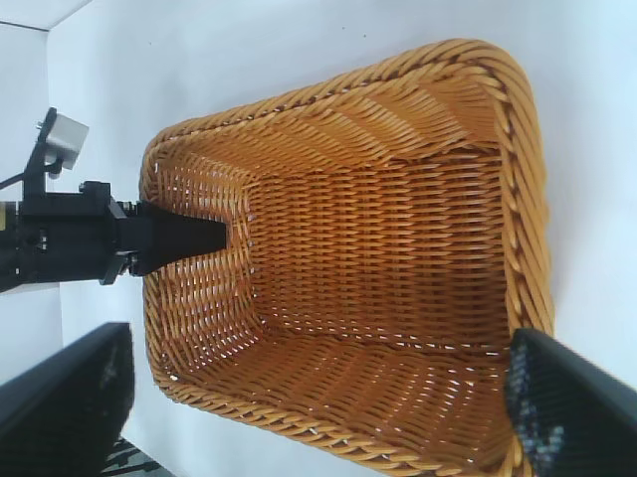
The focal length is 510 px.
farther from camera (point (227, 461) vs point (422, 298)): point (227, 461)
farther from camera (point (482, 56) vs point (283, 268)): point (283, 268)
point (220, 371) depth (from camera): 358 mm
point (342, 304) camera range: 358 mm
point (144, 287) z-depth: 372 mm
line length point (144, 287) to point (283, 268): 102 mm
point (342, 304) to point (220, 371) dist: 97 mm
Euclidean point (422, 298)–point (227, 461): 248 mm
